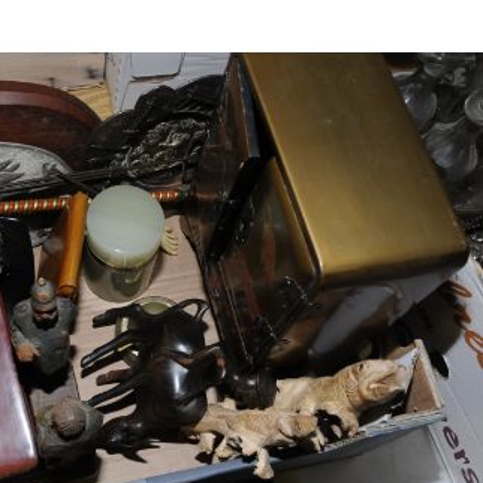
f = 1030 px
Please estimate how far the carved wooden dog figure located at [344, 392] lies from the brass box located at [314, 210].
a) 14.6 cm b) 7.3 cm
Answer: a
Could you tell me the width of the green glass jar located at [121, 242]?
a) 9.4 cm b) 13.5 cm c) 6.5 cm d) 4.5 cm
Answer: c
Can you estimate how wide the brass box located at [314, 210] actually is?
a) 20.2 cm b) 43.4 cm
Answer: a
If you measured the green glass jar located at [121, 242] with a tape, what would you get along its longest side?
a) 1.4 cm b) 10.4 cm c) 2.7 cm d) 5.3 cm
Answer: b
